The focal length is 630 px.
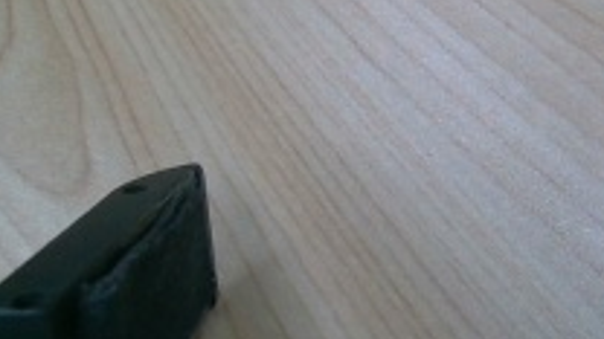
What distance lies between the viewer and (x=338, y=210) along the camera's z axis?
0.356 ft

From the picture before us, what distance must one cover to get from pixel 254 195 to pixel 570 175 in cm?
5.5

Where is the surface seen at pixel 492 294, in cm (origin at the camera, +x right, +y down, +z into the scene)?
(3.0, 2.0, 9.8)

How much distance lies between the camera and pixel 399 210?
0.349 feet

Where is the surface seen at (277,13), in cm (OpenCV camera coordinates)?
(-0.4, -3.1, 12.9)

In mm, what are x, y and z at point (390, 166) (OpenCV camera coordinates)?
(16, -1, 110)

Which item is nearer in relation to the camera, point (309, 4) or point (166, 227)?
point (166, 227)

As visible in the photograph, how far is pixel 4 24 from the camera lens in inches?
5.44

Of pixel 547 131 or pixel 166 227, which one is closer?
pixel 166 227

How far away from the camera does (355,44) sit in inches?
4.83

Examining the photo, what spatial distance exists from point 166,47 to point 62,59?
2.0 centimetres

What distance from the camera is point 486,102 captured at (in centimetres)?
11.3

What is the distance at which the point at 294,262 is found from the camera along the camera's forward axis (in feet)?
0.35

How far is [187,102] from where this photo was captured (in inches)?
4.83

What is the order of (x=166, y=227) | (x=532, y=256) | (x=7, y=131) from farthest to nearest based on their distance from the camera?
(x=7, y=131) > (x=532, y=256) > (x=166, y=227)

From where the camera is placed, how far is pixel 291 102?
0.391 ft

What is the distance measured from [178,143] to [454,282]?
2.16 inches

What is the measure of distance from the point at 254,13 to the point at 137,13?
0.02 m

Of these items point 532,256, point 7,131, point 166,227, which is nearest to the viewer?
point 166,227

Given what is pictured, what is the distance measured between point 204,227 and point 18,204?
0.04 meters

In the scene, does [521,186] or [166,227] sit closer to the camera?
[166,227]

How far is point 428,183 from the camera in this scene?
10.8cm

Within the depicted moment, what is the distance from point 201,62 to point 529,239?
0.07 meters
